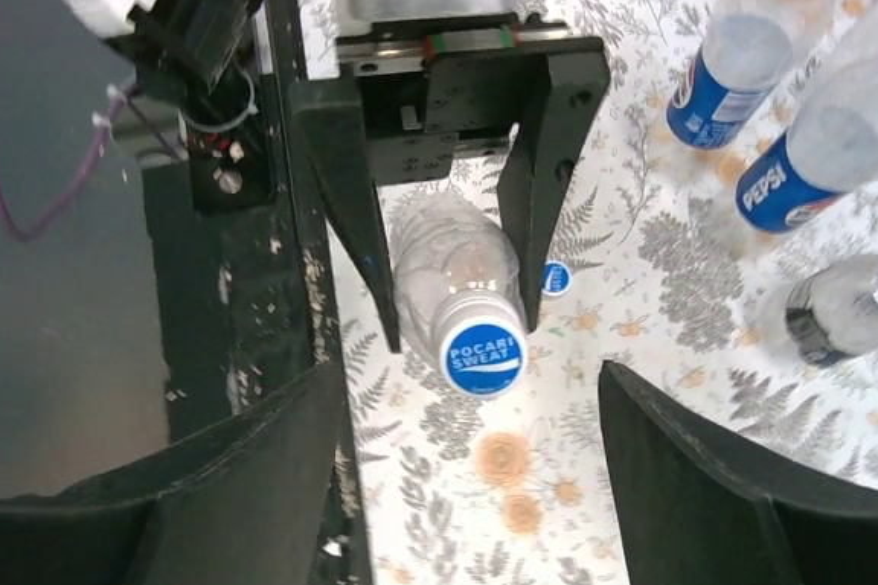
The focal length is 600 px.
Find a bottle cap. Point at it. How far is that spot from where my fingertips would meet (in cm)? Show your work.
Where the fingertips would meet: pixel (470, 374), depth ≈ 14.9 cm
Bottle cap: pixel (477, 329), depth ≈ 18.8 cm
Forward = object depth - fingertip depth = 18.8 - 14.9 = 3.9 cm
Right of the fingertips ≈ 0.2 cm
Down from the fingertips ≈ -0.9 cm
Straight-line distance = √(forward² + right² + down²) = √(3.9² + 0.2² + (-0.9)²) = 4.0 cm
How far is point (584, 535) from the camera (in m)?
0.44
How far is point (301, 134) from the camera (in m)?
0.19
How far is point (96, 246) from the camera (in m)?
0.50
